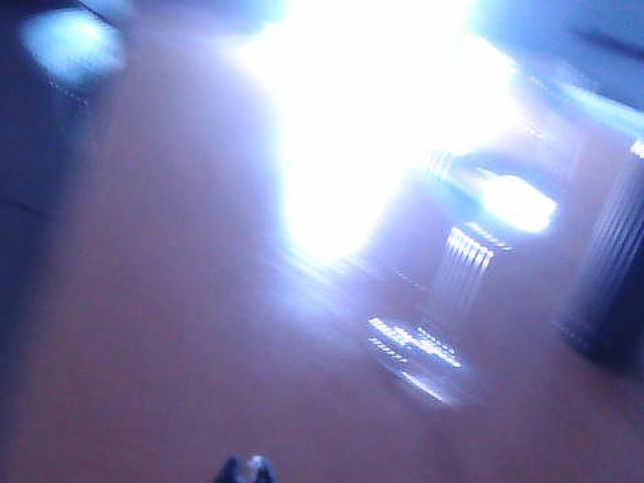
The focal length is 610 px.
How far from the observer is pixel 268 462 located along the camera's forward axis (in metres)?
0.331

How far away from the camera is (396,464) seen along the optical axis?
35.3cm

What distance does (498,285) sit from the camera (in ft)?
1.962

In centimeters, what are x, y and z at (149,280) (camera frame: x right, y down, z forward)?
(-13.0, 2.9, 45.5)

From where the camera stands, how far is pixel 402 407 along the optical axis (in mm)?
401

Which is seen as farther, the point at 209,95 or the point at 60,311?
the point at 209,95

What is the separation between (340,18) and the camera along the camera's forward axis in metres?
1.727

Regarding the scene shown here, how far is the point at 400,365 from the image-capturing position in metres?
0.441

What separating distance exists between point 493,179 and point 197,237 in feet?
1.575

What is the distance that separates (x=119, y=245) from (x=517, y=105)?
3.702ft

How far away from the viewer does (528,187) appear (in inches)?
34.06

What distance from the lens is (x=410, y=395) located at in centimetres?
41.3

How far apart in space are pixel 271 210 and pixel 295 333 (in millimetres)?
207

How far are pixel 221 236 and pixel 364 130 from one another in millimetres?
461

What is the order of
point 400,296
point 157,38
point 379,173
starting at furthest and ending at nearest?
1. point 157,38
2. point 379,173
3. point 400,296

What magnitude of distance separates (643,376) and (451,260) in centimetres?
19.7

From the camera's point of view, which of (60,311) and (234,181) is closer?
(60,311)

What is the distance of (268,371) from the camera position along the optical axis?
397 millimetres

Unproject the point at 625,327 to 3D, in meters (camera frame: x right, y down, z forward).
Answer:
(0.246, 0.069, 0.503)

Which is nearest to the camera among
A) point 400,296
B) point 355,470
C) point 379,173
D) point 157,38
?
point 355,470

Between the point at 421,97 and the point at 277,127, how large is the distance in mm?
457

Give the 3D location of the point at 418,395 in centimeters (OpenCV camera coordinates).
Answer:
(6.5, 10.4, 41.5)

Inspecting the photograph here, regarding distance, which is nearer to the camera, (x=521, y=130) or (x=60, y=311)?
(x=60, y=311)
